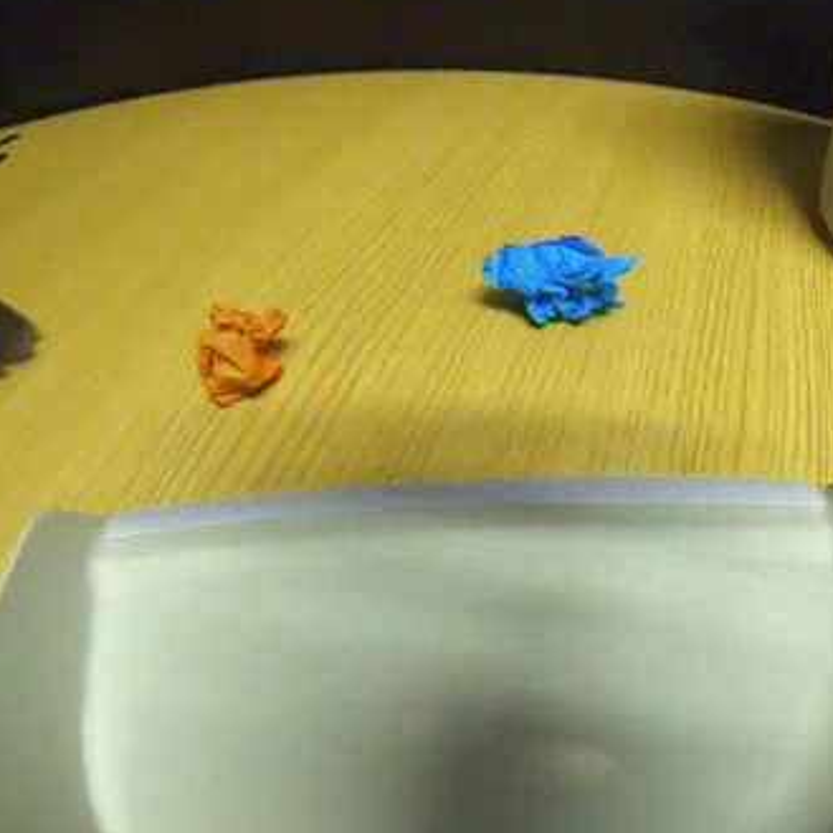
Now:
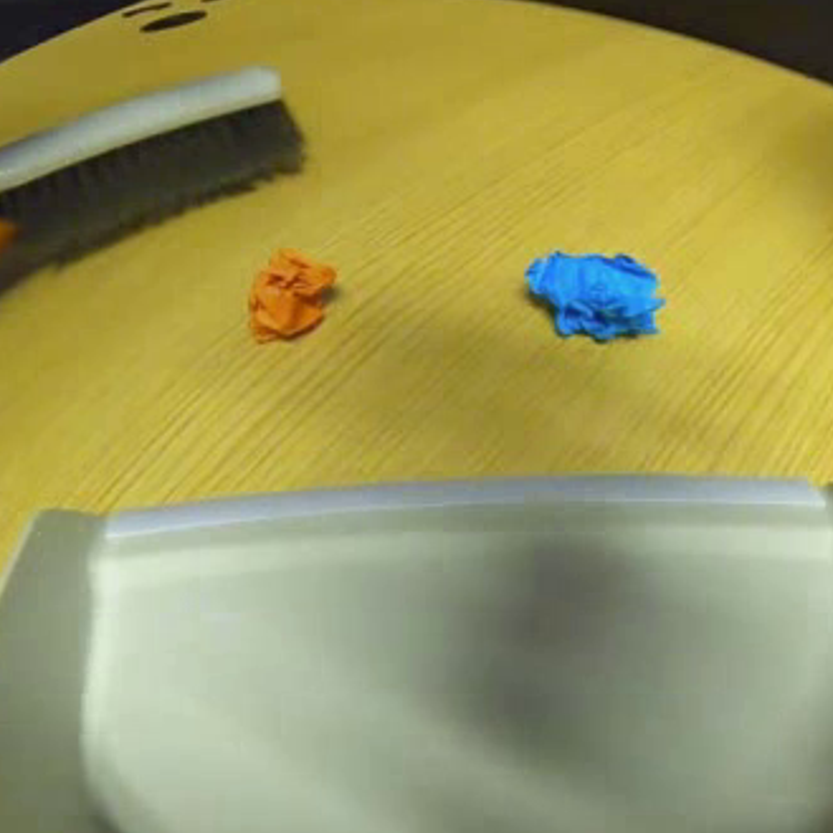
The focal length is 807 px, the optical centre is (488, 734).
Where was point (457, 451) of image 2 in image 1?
[495, 452]
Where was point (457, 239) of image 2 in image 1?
[384, 270]
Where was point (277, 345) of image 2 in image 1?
[244, 404]
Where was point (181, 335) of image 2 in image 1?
[128, 423]
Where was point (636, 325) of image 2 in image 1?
[608, 297]
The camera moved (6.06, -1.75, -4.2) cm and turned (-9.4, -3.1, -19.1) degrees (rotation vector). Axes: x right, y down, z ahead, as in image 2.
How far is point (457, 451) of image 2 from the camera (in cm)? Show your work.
Same point in image 1: (495, 452)
Lens distortion: too large to triangulate
Depth by eye ~ 24.9 cm
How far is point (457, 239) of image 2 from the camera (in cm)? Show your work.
Same point in image 1: (384, 270)
Lens distortion: too large to triangulate
Depth by eye ~ 27.3 cm
